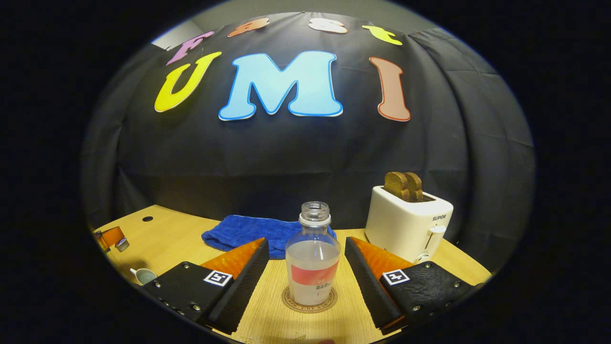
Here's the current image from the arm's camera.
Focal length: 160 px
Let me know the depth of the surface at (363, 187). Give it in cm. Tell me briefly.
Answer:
Looks like 41.3 cm.
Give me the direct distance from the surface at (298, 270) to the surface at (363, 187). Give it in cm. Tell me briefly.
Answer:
Straight line: 34.5 cm.
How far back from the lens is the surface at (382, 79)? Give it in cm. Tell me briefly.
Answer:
That's 37.6 cm.
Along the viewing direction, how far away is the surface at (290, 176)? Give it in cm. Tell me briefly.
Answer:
Close to 40.1 cm.
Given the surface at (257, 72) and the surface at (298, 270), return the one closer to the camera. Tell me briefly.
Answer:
Looks like the surface at (298, 270).
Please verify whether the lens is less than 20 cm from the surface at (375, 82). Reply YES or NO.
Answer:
NO
